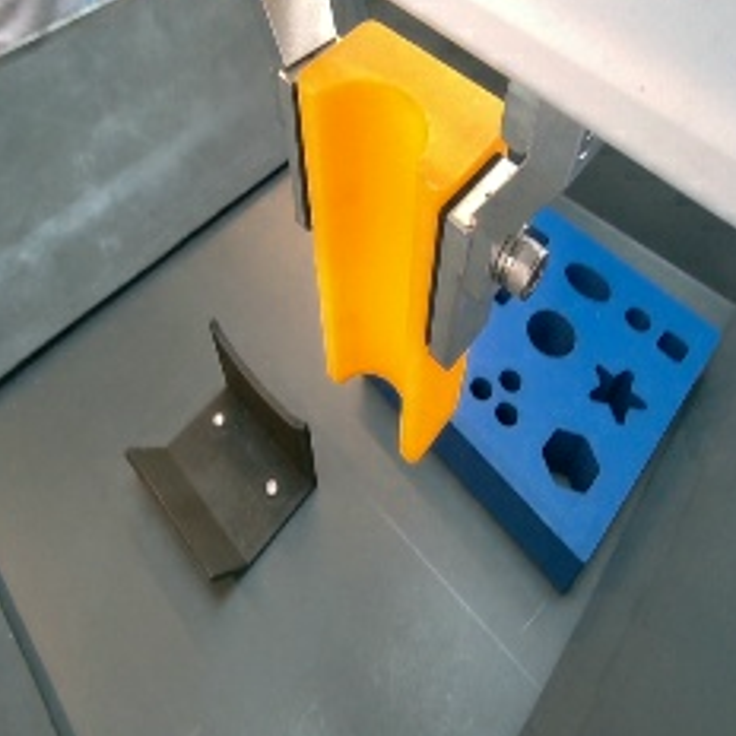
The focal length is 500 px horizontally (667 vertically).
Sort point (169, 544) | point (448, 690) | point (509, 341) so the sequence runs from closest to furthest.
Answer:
point (448, 690)
point (169, 544)
point (509, 341)

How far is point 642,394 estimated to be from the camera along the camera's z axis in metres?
0.412

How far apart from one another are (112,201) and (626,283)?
537 millimetres

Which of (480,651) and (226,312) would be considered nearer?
(480,651)

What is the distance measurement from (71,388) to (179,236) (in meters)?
0.172

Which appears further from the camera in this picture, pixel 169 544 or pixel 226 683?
pixel 169 544

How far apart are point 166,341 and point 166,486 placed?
0.149m

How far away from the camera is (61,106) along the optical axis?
520 millimetres

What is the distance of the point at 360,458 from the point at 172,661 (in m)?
0.190

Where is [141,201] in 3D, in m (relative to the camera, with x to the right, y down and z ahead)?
(-0.256, -0.141, 0.550)

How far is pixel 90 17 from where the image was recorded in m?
0.538

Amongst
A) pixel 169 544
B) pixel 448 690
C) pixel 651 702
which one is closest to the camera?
pixel 651 702

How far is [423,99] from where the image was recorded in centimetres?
12.6

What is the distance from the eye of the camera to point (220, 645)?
373mm

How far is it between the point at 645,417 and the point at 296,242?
38.2 cm

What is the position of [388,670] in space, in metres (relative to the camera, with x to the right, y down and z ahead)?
(0.015, 0.166, 0.363)

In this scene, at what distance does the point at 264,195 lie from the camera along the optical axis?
619 millimetres

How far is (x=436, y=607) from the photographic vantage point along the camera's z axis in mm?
385

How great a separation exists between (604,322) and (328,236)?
1.222 ft

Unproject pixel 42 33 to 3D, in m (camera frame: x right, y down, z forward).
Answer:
(-0.348, -0.269, 0.517)

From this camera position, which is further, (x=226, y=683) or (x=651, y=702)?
(x=226, y=683)

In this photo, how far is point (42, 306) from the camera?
499 millimetres

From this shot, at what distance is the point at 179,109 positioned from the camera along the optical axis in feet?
1.890
